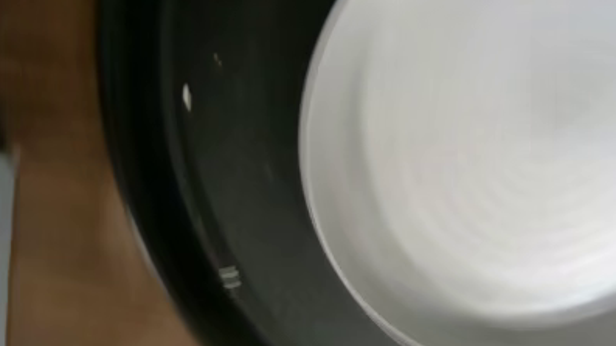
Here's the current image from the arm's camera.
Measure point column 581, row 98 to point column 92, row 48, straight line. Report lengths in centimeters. 18.3 cm.
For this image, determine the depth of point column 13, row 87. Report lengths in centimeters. 19.7 cm.
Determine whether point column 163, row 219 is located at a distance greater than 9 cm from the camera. Yes.
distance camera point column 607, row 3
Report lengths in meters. 0.179 m.
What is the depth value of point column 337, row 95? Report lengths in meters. 0.190 m.
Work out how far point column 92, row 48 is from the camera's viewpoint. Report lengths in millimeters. 194 mm.
